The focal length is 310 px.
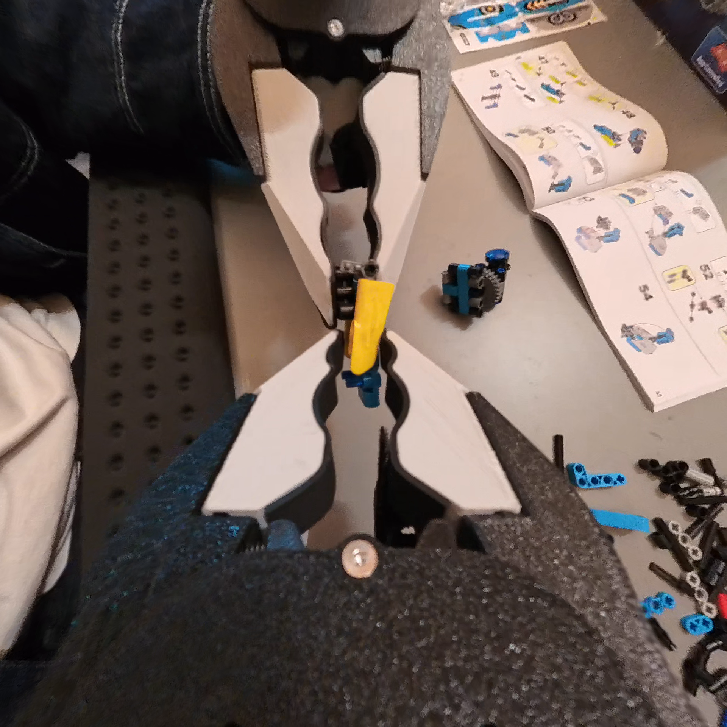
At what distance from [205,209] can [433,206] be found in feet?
0.663

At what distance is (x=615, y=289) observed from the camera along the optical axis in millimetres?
238

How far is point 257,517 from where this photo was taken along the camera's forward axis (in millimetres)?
62

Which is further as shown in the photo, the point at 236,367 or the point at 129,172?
the point at 129,172

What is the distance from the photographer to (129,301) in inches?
9.07

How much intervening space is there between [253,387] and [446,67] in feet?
0.693

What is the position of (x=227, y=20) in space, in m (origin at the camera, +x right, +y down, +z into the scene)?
(-0.051, -0.129, 0.115)

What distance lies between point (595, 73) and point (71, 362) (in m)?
0.585

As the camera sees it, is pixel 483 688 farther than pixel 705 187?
No

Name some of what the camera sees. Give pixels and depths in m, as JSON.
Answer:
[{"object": "open instruction booklet", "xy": [629, 236], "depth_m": 0.244}, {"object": "blue dome", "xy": [497, 255], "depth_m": 0.213}, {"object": "assembly", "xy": [372, 314], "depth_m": 0.123}]

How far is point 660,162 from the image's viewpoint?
0.266 m

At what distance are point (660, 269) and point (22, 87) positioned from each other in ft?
1.647

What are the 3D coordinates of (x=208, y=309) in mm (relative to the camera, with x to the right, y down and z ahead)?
(-120, -42, 235)

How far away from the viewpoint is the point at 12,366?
245mm

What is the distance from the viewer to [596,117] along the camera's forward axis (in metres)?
0.272

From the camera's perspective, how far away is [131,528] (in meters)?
0.060

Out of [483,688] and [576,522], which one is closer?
[483,688]

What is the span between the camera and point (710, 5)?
0.919ft
